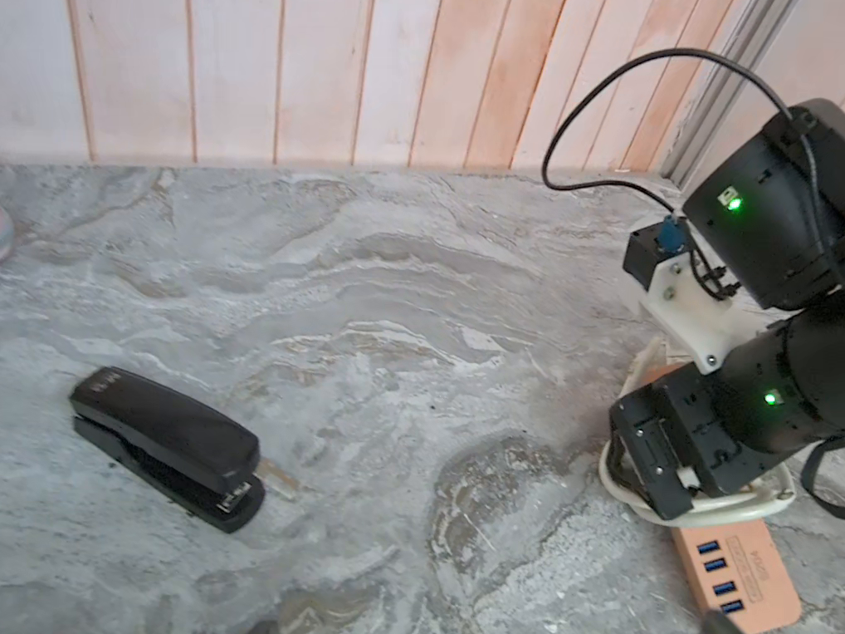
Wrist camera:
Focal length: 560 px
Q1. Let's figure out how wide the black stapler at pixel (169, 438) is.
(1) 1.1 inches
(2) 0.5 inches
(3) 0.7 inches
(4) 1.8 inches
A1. 4

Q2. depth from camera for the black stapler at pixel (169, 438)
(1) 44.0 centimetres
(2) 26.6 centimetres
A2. 2

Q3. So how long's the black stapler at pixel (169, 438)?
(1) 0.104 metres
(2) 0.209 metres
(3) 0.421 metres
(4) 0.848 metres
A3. 1

